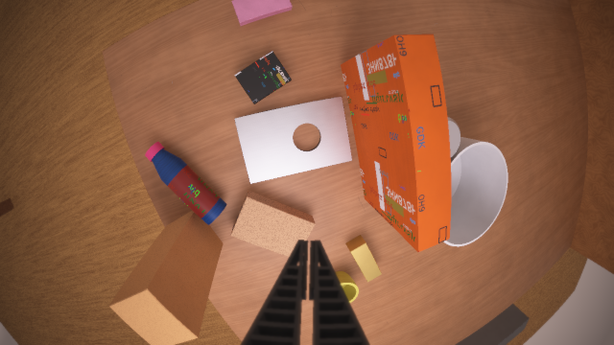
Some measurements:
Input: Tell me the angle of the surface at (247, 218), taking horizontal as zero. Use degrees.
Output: About 0°
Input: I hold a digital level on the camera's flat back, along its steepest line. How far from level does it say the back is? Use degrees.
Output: About 17°
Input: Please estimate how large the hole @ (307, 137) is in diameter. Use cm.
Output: About 4.2 centimeters
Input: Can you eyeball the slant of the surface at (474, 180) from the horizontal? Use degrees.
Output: About 88°
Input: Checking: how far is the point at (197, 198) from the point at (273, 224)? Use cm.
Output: About 12.0 centimeters
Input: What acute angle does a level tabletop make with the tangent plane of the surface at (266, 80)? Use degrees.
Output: About 0°
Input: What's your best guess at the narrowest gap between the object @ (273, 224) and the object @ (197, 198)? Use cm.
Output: About 2.3 centimeters
